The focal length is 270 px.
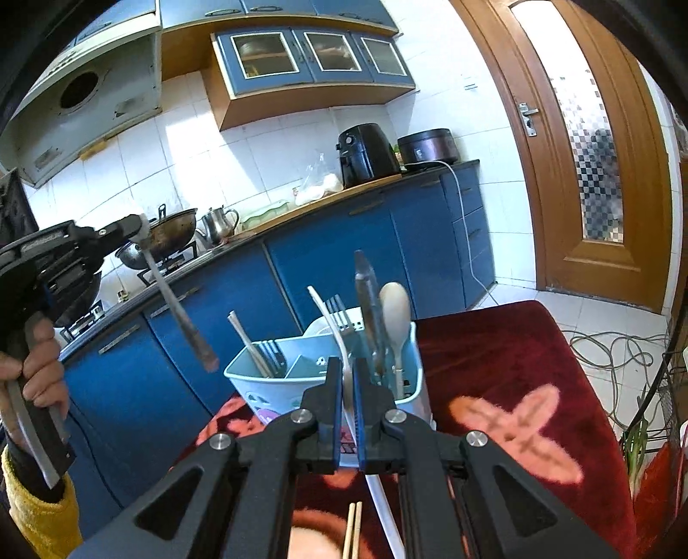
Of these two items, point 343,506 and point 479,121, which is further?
point 479,121

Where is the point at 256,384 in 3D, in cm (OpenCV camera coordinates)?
(-8.2, 8.0, 22.5)

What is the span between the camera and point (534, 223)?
110.0cm

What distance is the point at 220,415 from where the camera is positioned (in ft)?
1.30

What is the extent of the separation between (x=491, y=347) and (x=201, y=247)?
3.601 feet

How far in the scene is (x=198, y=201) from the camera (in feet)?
3.19

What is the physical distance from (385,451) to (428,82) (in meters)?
1.73

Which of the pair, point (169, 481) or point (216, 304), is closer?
point (169, 481)

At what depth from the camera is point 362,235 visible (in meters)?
0.86

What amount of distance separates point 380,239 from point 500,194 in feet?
2.86

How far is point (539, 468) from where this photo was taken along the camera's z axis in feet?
0.51

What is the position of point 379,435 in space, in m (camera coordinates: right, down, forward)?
(0.011, 0.044, 0.077)

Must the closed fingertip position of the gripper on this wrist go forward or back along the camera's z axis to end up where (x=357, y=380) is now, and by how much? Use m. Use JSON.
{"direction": "back", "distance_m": 0.025}

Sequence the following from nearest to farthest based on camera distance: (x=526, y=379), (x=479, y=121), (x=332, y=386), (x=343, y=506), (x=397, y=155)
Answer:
(x=332, y=386) → (x=343, y=506) → (x=526, y=379) → (x=479, y=121) → (x=397, y=155)

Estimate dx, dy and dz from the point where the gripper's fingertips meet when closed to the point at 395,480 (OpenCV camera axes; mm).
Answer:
(49, 145, 85)

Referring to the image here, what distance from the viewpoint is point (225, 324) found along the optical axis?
656mm

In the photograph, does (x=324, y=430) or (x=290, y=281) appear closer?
(x=324, y=430)

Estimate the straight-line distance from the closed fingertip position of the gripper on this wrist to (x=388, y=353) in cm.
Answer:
10.6

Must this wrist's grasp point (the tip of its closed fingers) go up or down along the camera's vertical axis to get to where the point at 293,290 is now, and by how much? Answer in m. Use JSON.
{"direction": "up", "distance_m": 0.059}

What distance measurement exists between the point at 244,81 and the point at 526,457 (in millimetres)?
1235

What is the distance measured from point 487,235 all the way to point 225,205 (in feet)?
4.62

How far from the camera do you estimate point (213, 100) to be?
826 mm

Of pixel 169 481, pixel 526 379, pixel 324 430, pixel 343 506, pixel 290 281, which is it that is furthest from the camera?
pixel 290 281

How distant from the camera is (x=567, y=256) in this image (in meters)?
1.02

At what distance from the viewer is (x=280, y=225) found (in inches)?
26.43

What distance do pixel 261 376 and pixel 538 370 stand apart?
345 mm

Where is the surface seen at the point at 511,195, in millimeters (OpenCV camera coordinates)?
(899, -561, 1144)
